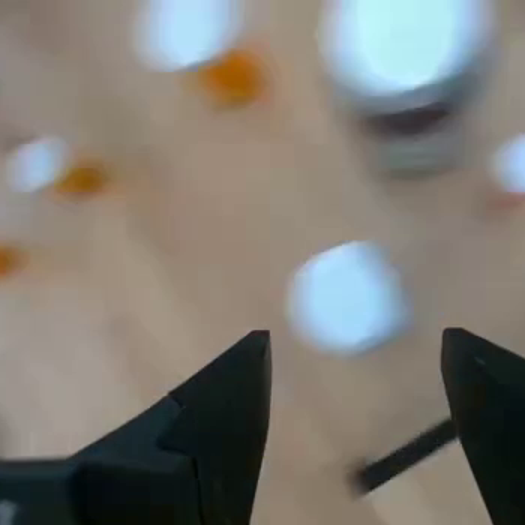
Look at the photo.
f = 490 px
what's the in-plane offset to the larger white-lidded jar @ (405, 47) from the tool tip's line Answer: 20mm right, 70mm up.
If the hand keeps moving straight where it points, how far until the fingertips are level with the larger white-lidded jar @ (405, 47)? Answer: 94mm.
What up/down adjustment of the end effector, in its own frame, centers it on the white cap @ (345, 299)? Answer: 31mm down.
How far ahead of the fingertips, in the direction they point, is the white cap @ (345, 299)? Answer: 99mm.
